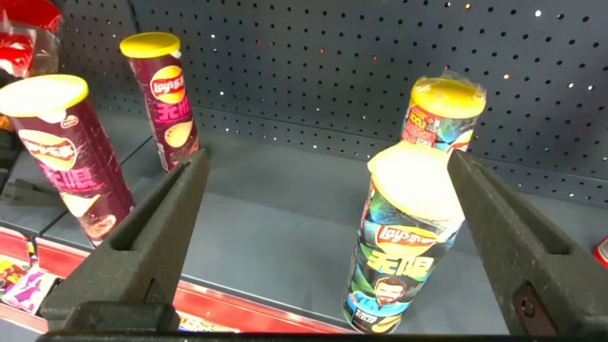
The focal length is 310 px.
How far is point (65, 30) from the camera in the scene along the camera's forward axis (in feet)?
1.844

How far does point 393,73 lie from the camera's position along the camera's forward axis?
450 millimetres

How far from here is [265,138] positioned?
0.582 meters

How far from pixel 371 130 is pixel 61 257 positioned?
1.561 feet

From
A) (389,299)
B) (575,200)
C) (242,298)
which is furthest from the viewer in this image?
(575,200)

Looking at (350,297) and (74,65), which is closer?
(350,297)

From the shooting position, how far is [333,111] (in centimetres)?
51.2

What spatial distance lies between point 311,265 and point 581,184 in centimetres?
44.8

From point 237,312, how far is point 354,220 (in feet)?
0.651

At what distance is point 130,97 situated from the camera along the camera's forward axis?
2.030ft

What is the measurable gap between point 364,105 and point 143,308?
18.47 inches

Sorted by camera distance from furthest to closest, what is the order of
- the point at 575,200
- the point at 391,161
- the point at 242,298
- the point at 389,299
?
the point at 575,200, the point at 242,298, the point at 389,299, the point at 391,161

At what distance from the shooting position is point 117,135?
59.6cm

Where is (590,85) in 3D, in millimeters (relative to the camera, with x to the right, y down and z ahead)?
(373, -113, 401)

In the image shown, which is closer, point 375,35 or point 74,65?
point 375,35

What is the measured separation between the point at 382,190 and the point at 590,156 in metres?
0.463

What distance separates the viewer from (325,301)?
356mm

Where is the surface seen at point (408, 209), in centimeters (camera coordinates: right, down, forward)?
(6.3, 2.1, 18.2)

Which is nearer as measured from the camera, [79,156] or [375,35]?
[79,156]

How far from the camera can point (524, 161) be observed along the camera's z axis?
486 millimetres

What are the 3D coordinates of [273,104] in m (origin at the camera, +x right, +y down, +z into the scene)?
(-0.047, -0.116, 0.535)

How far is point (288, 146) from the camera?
579mm

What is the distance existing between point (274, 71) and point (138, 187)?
27.9 centimetres
